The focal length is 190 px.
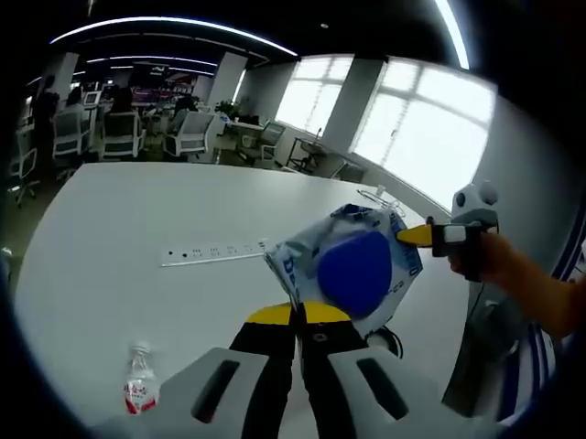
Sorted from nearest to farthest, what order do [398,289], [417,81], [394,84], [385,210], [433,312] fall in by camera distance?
[398,289] < [385,210] < [433,312] < [417,81] < [394,84]

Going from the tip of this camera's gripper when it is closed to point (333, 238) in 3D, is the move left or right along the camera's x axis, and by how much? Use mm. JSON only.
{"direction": "right", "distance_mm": 32}

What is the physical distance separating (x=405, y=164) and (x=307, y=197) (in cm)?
190.0

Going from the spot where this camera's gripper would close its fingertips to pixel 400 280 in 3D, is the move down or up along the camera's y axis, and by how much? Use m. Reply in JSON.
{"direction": "down", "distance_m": 0.024}

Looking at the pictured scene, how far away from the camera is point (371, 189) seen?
1606 millimetres

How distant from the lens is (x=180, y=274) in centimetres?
30.6

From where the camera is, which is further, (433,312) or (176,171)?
(176,171)

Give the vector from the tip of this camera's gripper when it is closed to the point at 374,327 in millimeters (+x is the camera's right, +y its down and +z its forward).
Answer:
(73, 53, 24)

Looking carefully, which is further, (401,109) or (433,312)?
(401,109)

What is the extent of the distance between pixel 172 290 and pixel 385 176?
252.0 cm

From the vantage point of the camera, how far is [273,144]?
2.899 metres

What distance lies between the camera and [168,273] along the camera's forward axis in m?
0.295

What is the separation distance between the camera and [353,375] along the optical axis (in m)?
0.045

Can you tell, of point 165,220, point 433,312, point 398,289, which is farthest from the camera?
point 433,312

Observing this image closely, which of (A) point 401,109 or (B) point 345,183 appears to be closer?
(B) point 345,183

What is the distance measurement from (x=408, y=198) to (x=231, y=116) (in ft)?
10.363

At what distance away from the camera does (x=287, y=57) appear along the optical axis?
141.45 inches

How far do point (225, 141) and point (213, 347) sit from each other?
4.808 metres

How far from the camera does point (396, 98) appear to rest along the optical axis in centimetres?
204.6

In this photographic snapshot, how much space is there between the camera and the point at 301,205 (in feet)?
2.545

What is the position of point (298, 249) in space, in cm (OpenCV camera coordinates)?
(0.0, 2.2, 13.2)

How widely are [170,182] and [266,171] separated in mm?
539

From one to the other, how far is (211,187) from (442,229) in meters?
0.687

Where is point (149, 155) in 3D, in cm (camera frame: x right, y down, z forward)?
(-238.5, -100.1, 228.3)

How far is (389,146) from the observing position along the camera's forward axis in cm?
225.5

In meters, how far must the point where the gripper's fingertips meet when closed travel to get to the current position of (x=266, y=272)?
0.297

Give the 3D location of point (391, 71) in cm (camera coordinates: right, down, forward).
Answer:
(138.5, -217.5, 200.6)
